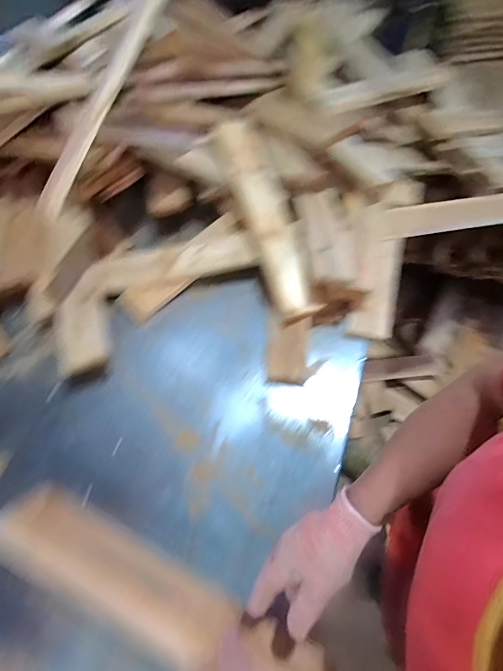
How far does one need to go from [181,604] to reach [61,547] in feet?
0.58

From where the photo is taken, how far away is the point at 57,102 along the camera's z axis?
710 millimetres

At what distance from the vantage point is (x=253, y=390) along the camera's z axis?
653 millimetres

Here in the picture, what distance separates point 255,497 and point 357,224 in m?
0.61

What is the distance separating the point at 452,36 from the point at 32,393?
2.88 meters

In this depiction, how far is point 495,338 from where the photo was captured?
1585mm

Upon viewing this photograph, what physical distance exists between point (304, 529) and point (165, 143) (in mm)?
786

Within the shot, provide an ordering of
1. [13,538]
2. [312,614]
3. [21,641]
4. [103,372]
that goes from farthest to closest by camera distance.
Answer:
[103,372] → [21,641] → [13,538] → [312,614]

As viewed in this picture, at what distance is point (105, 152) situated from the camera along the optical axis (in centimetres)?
73.9

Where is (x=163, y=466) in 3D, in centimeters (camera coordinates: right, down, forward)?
(-15.1, 22.4, 58.4)

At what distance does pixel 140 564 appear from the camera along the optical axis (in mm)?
479

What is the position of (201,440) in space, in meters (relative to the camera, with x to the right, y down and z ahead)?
(-0.089, 0.186, 0.604)

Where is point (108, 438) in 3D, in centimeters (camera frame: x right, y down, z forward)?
(-25.9, 18.6, 61.6)

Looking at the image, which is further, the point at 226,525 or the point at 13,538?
the point at 226,525

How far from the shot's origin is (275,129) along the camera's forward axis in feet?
2.77

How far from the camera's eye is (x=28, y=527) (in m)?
0.46

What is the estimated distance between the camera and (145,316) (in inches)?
28.87

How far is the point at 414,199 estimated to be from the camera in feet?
2.86

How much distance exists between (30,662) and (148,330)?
21.21 inches

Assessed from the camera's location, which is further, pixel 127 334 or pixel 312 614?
pixel 127 334

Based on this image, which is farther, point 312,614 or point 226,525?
point 226,525

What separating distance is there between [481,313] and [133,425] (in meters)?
1.66

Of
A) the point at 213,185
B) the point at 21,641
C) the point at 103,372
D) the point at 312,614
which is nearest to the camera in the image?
the point at 312,614
